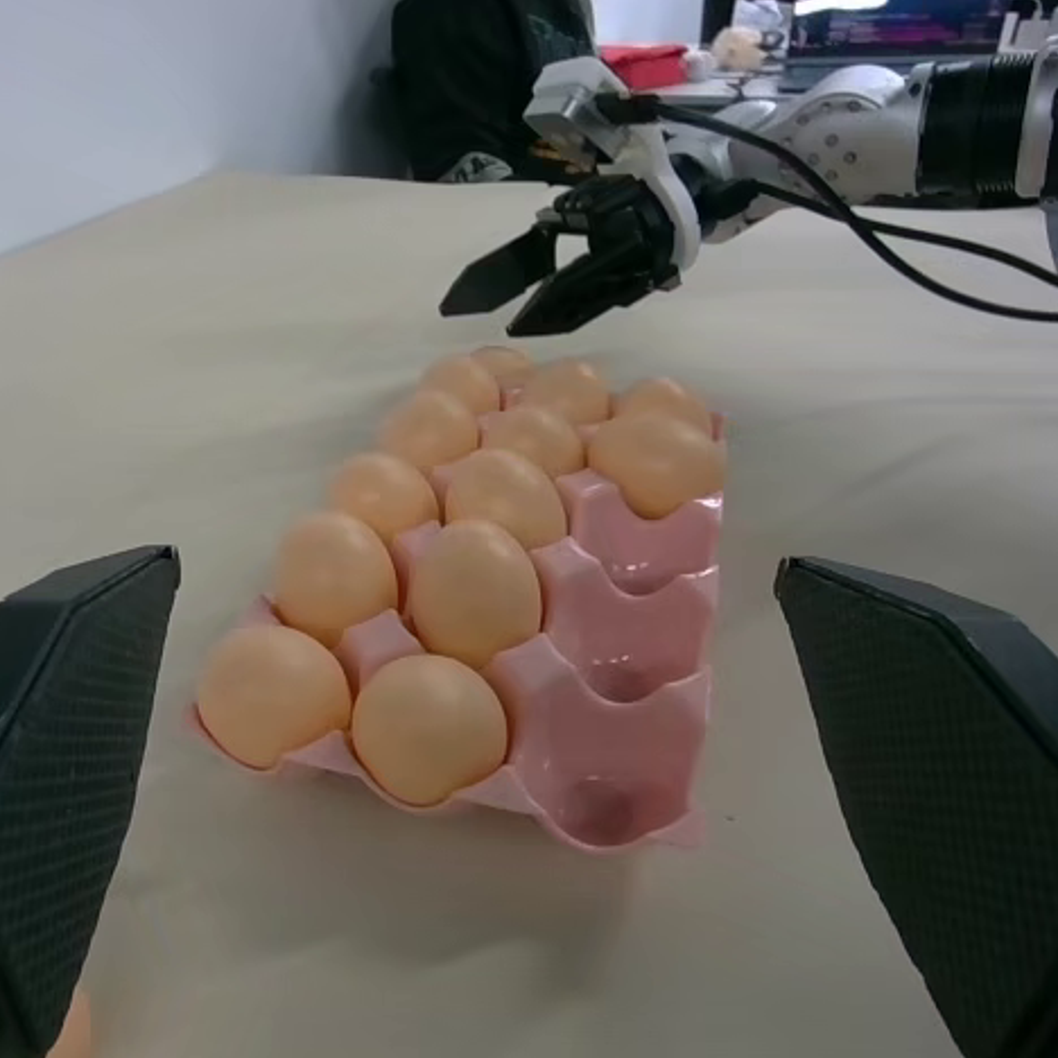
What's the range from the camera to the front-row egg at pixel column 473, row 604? 25.2 cm
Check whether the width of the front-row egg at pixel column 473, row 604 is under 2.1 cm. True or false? False
